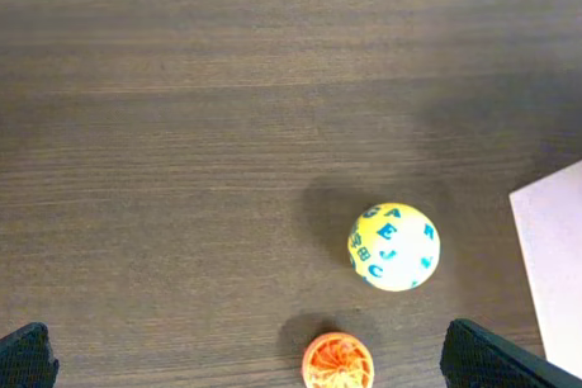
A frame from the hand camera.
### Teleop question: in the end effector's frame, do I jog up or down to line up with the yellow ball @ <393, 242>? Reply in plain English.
Move the gripper down.

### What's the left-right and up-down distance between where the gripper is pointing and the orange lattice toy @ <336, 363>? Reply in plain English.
Shift 60 millimeters right and 167 millimeters down.

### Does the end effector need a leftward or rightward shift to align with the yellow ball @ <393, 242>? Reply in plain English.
Confirmed: right.

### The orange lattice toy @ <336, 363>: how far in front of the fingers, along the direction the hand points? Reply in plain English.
Looks like 145 millimeters.

